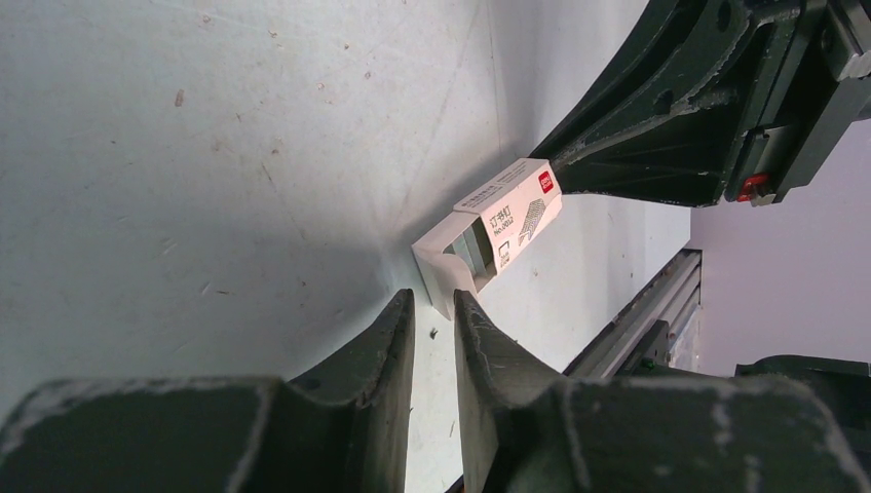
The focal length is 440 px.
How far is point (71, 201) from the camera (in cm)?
8.6
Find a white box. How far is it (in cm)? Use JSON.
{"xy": [476, 241], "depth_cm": 16.4}
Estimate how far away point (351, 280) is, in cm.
14.1
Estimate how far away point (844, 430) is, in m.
0.257
